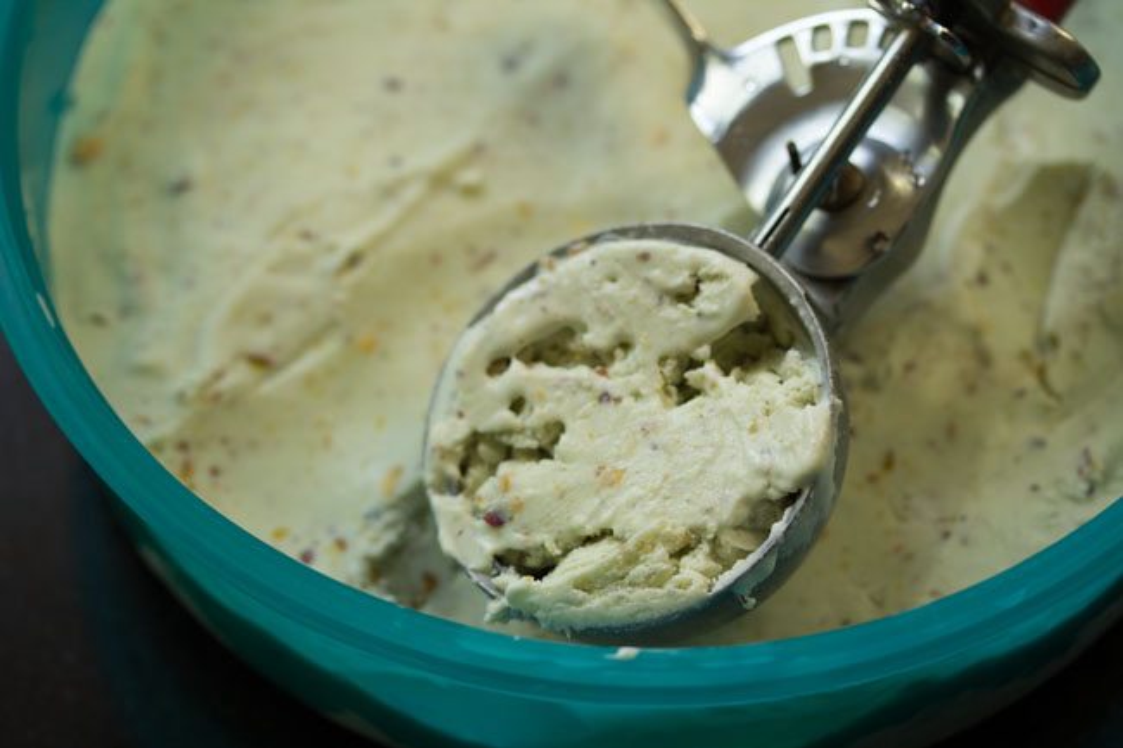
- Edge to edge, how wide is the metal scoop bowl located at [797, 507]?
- 0.054 m
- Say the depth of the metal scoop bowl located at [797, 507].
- 0.270 m
